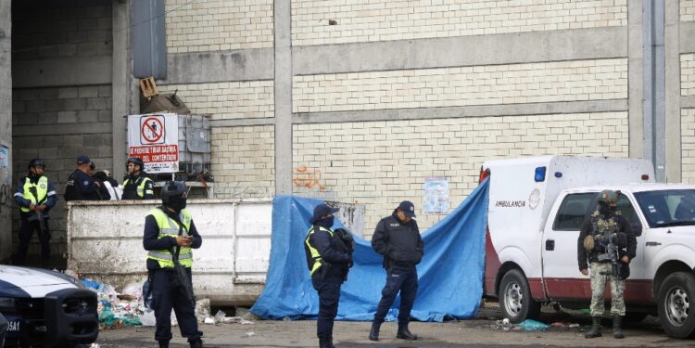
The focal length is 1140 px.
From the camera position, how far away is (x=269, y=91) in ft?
74.4

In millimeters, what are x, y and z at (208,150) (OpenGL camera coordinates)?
(-2778, 465, -22891)

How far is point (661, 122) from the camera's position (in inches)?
804

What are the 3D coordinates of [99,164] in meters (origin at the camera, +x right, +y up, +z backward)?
(-5.05, 0.19, -23.27)

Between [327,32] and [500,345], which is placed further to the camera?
[327,32]

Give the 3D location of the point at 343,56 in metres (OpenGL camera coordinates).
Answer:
(-0.08, 2.30, -22.31)

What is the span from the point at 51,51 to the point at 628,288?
14.5 metres

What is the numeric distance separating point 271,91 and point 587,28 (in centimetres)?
626

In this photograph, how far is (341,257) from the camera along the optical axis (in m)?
12.0

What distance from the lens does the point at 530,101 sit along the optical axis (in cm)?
2120

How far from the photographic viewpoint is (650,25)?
20.6m

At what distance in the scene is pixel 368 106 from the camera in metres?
22.1

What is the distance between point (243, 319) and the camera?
16.2 meters

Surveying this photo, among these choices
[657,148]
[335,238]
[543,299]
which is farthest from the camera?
[657,148]

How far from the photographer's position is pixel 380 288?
16547mm

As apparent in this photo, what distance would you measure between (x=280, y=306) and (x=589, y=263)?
4.76 m

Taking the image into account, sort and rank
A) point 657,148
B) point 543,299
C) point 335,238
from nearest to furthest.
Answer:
point 335,238 → point 543,299 → point 657,148

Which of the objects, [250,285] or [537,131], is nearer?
[250,285]

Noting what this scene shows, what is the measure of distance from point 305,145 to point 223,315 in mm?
6763

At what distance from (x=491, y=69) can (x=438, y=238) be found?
5.79 m

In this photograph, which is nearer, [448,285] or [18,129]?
[448,285]

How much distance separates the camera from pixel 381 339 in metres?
13.9

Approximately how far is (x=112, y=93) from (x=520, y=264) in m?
11.1
